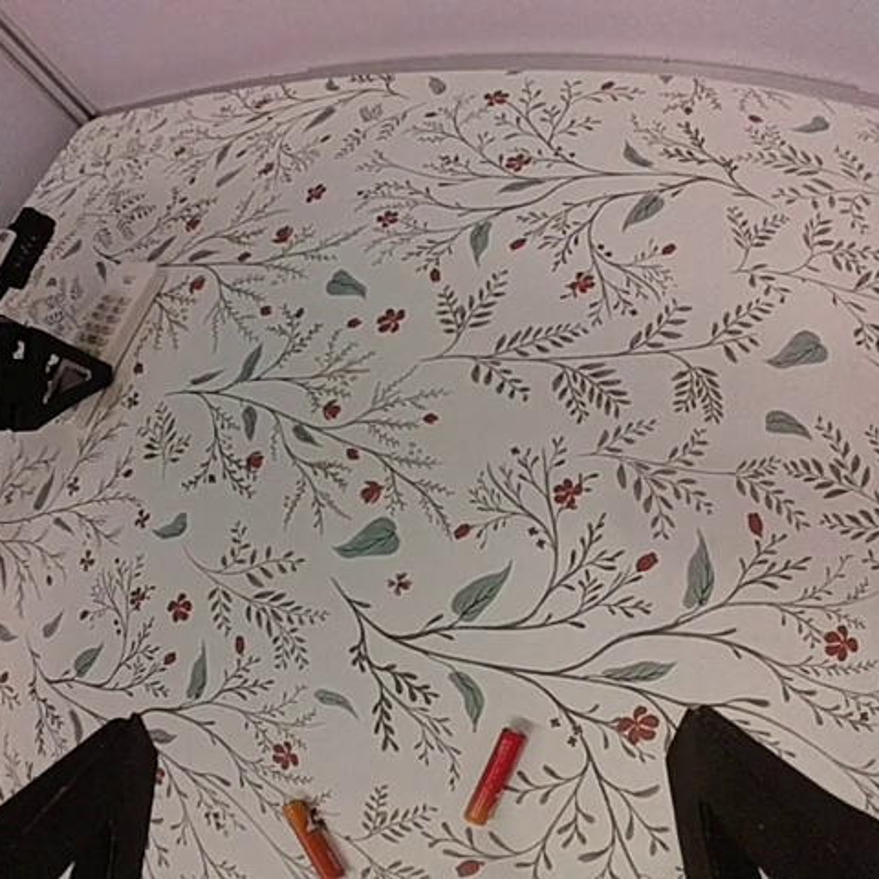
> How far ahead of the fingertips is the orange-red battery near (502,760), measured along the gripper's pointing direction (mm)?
About 90 mm
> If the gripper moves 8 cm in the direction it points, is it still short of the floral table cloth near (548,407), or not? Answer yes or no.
Yes
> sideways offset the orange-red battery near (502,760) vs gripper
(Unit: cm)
Right by 4.0 cm
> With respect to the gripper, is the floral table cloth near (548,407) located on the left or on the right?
Right
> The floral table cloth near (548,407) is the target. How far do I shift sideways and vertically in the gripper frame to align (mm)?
Right by 69 mm, then down by 22 mm
